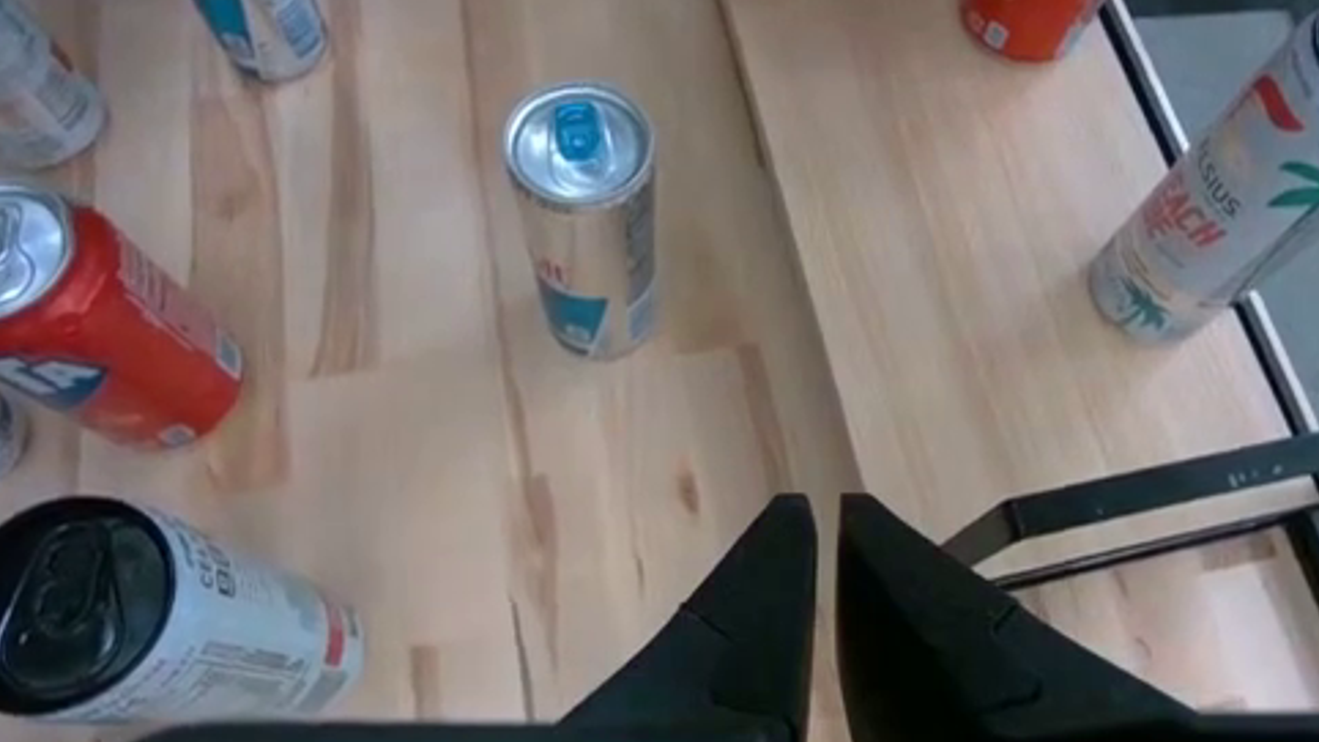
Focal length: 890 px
Right or left: which direction should I push the white can near (x=116, y=622) to widen its gap from the photo's centre line?
left
Drawing a vertical line through the blue-and-silver can near (x=578, y=135), how many of the red can near (x=42, y=299) and the blue-and-silver can near (x=578, y=135) lie strictly to its left in the picture: one or none?
one
Pushing the white can near (x=116, y=622) over toward the blue-and-silver can near (x=578, y=135): right or left, camera view?
right
If this photo were printed as a transparency, would the red can near (x=42, y=299) appear on the right or left when viewed face-up?
left
